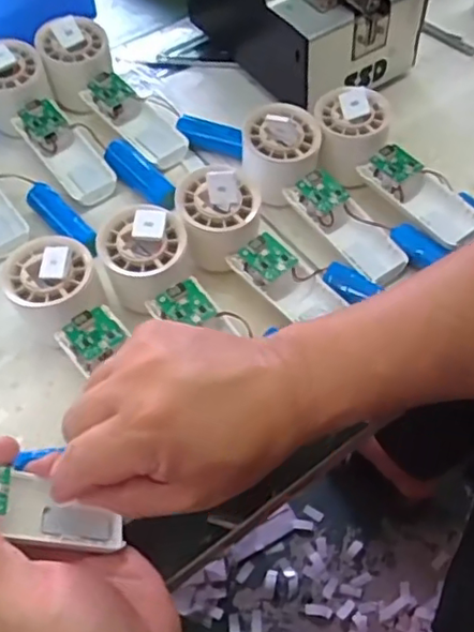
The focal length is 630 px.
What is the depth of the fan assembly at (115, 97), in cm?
52.5
